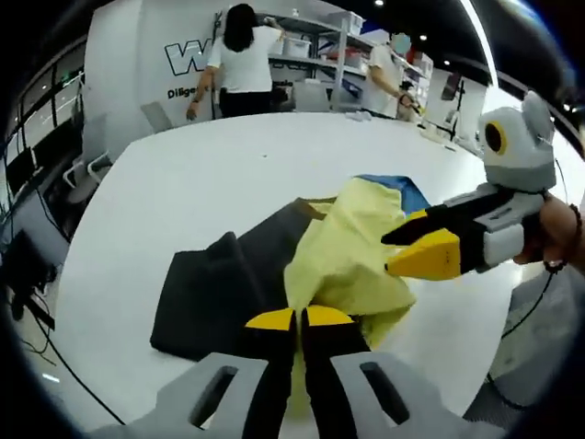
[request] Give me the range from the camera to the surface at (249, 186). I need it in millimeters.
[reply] 307 millimeters.
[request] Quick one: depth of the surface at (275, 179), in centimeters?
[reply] 31.6 centimeters.
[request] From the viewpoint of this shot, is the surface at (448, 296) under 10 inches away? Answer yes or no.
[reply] Yes.
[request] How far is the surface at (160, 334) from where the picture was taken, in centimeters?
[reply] 13.4 centimeters.
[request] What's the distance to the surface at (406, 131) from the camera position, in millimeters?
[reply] 495 millimeters.
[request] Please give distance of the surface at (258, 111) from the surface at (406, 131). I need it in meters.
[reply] 0.748 meters.
